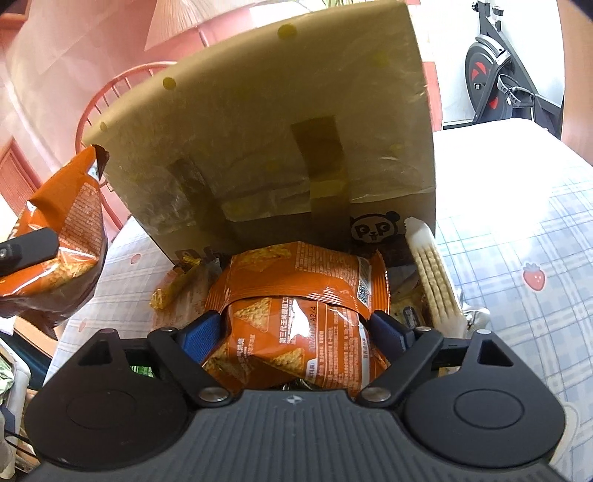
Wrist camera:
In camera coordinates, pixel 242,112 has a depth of 16.4 centimeters.
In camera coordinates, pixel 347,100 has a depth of 14.7 centimeters.
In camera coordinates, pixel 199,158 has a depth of 19.8 centimeters.
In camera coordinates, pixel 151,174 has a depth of 22.0 centimeters.
